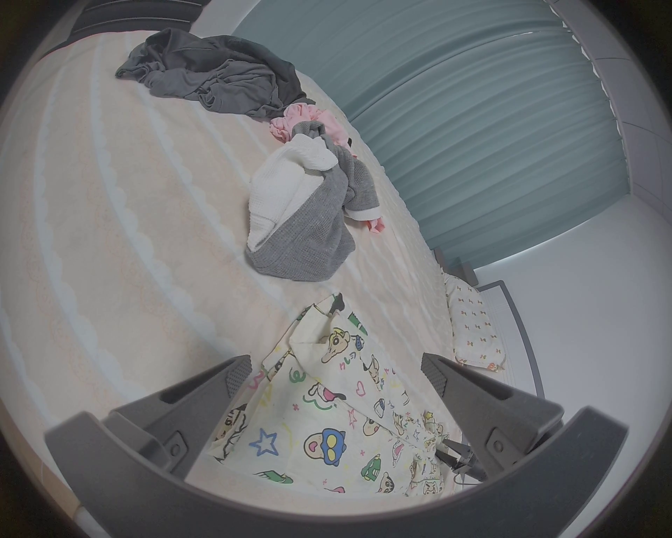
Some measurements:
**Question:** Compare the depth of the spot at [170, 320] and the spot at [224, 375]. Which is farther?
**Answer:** The spot at [170, 320].

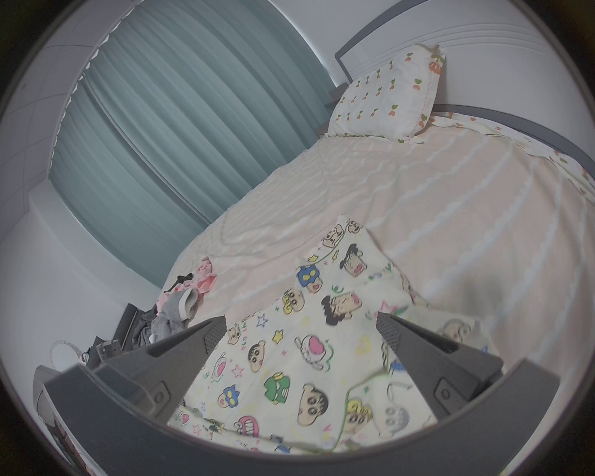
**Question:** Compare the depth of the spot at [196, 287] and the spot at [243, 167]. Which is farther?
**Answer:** The spot at [243, 167].

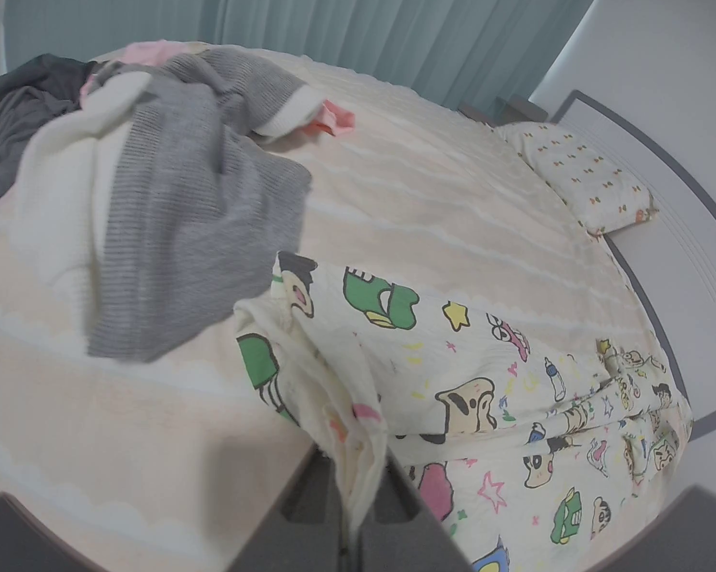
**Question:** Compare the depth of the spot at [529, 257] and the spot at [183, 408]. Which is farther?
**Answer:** The spot at [529, 257].

